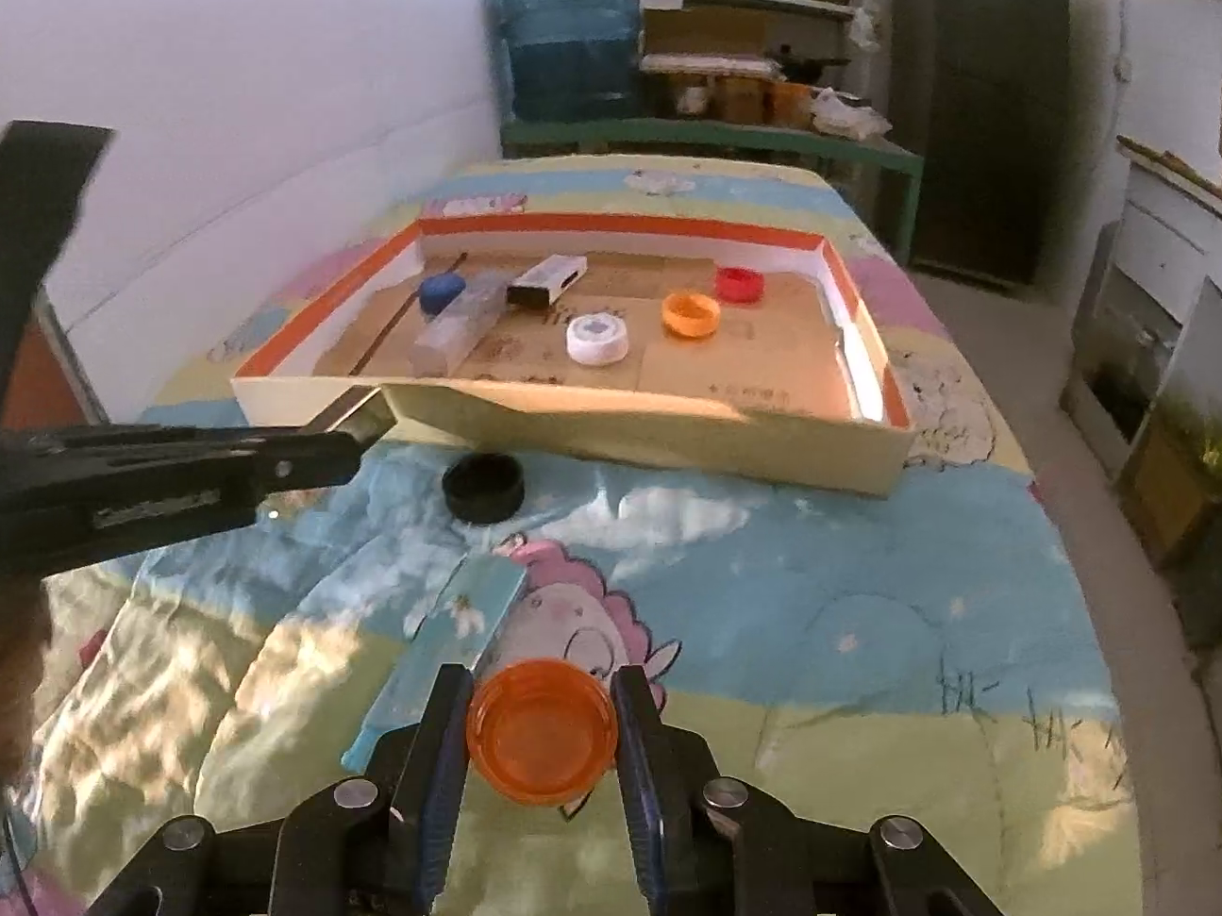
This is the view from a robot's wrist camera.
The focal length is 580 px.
Query: In standard image coordinates, where y grows downward, which of the orange cap at x=544, y=734 or the black cap at x=480, y=487 has the larger y value?
Result: the orange cap
Query: If they were matching objects, which would take up fewer pixels in this wrist-camera shot, the orange cap at x=544, y=734 or the blue cap at x=439, y=287?
Result: the blue cap
